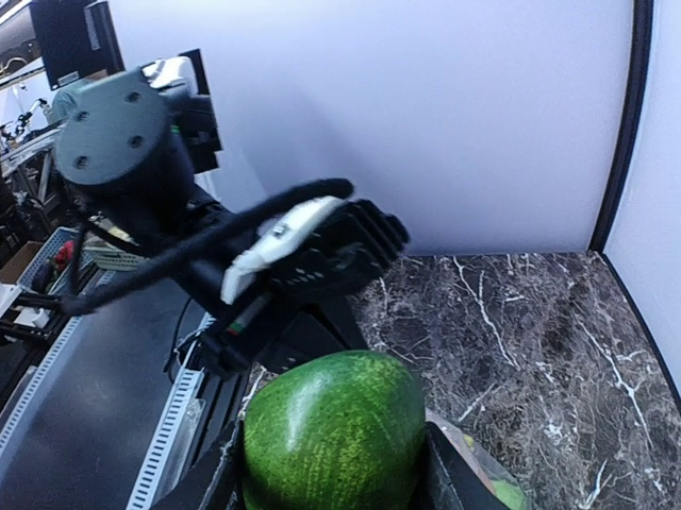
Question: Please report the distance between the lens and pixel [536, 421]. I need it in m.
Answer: Estimated at 0.419m.

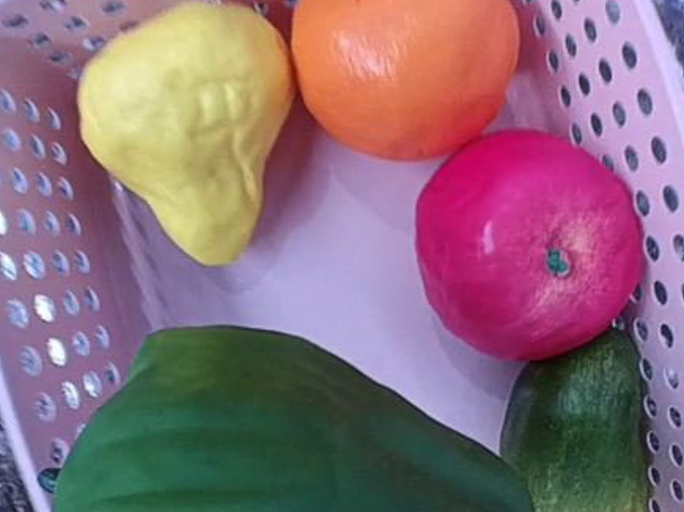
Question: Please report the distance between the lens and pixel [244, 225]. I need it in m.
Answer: Estimated at 0.179m.

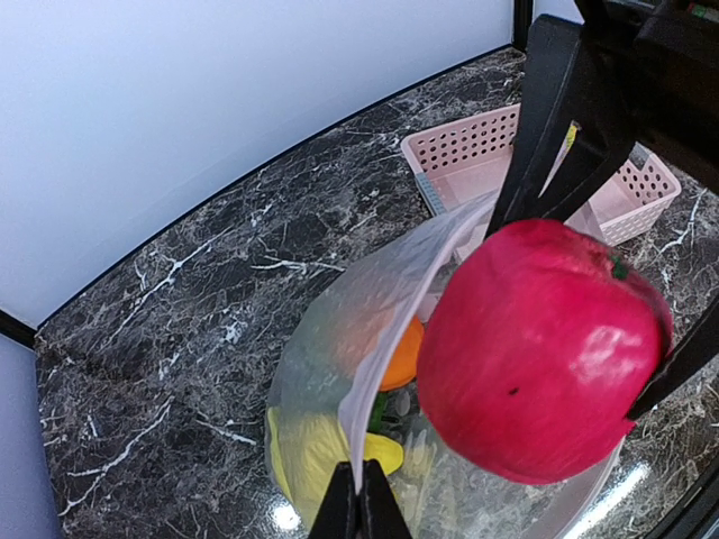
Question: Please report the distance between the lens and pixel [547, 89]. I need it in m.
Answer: Estimated at 0.089m.

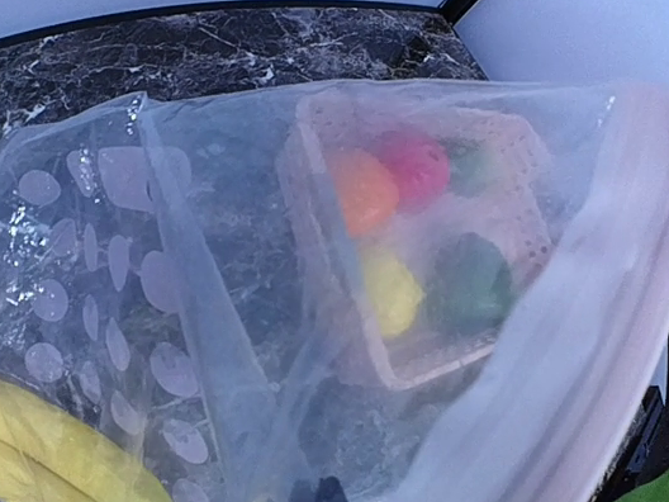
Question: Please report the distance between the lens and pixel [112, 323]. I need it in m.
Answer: Estimated at 0.269m.

